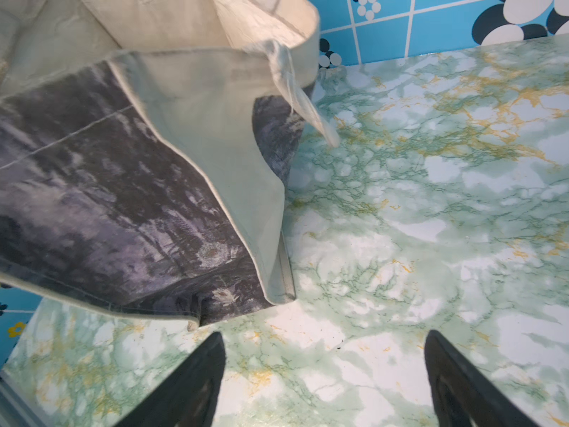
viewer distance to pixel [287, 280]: 33.8 cm
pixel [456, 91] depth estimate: 33.6 cm
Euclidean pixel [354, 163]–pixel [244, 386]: 32.7 cm
